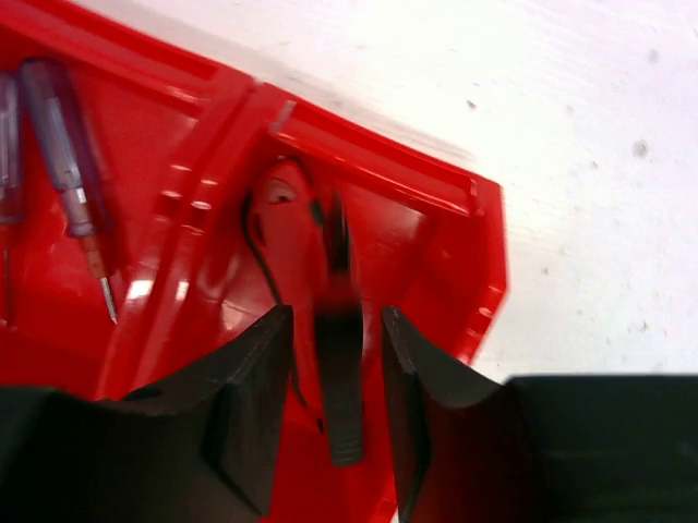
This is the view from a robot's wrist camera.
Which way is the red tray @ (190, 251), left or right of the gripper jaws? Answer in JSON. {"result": "left"}
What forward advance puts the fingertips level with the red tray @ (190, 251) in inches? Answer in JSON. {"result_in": 0.6}
